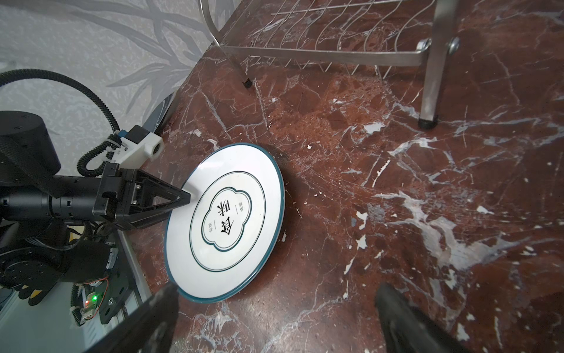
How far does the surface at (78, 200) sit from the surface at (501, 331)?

approx 41.8 cm

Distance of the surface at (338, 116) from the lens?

It's about 26.3 cm away.

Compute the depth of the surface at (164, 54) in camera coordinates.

About 58.8 cm.

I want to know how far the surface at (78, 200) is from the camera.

Looks like 24.8 cm.

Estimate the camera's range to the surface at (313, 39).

About 35.6 cm.

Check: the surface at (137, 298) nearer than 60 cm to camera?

Yes.

